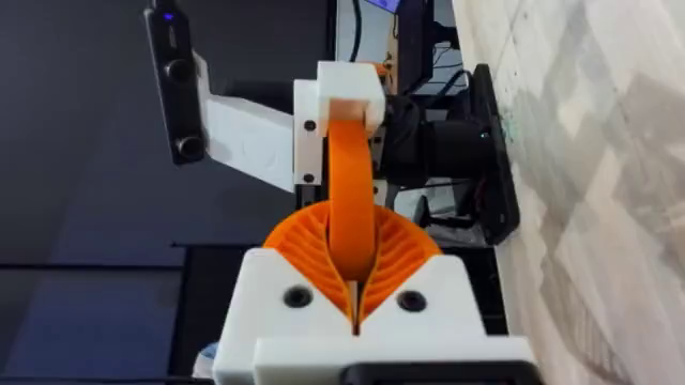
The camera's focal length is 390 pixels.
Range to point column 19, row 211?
181.6 centimeters

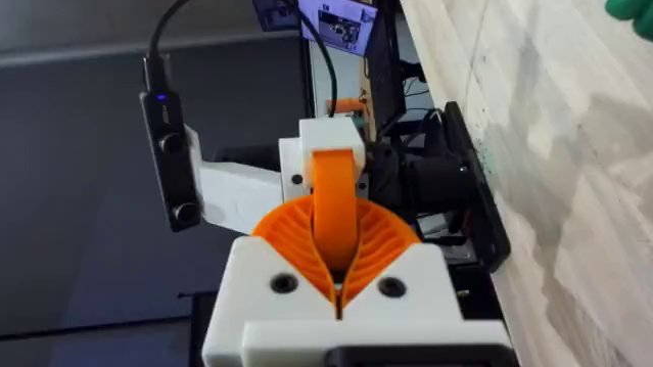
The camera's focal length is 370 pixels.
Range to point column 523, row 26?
27.5 centimeters

